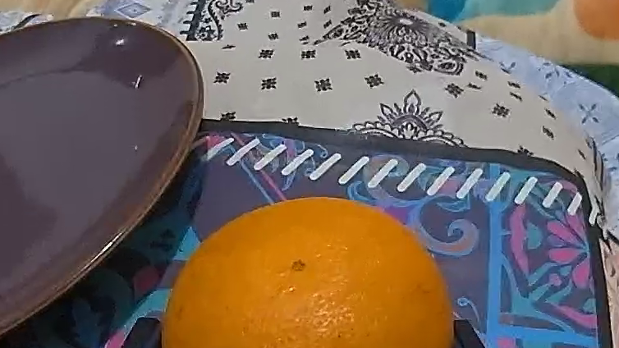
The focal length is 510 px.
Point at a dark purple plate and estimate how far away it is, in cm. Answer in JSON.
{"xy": [6, 171], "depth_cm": 17.6}
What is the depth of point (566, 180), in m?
0.16
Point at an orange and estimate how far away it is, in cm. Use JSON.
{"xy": [307, 322], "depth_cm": 8.9}
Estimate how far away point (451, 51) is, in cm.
23.1
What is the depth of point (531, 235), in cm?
14.9
